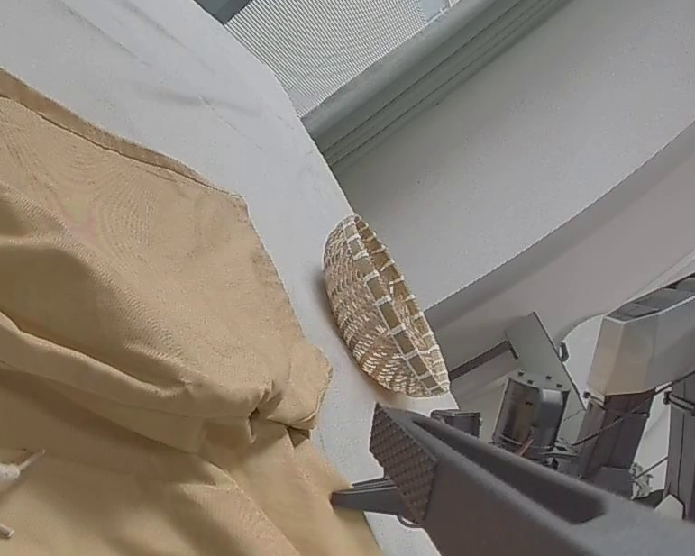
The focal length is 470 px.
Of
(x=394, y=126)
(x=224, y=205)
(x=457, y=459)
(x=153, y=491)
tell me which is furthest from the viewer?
(x=394, y=126)

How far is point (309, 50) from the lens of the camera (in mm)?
1631

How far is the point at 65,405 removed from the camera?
6.91 inches

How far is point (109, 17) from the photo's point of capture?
18.03 inches

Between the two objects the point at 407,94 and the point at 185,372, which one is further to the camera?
the point at 407,94

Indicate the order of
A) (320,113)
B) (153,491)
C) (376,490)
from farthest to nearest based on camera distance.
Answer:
(320,113)
(376,490)
(153,491)

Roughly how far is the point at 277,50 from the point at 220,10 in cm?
33.6

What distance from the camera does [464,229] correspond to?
6.871 ft

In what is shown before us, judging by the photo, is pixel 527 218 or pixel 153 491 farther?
pixel 527 218

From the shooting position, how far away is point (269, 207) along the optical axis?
0.64m

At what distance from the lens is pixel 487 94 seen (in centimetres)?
209.2

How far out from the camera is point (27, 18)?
0.29 meters

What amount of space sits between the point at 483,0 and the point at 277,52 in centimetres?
86.3

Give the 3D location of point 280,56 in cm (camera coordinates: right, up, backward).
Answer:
(-20.0, 79.2, -157.9)

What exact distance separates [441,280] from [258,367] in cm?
190.4

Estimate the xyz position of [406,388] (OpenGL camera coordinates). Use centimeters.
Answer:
(7.7, -13.7, -61.8)

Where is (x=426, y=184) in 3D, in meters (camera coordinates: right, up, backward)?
(0.359, 0.399, -2.136)

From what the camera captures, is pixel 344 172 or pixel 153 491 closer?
pixel 153 491

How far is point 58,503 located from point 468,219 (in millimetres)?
2059

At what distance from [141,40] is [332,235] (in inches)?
14.64

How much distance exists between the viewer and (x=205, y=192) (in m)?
0.45

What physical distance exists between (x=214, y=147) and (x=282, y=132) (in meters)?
0.49

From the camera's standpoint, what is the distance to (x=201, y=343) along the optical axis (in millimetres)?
217
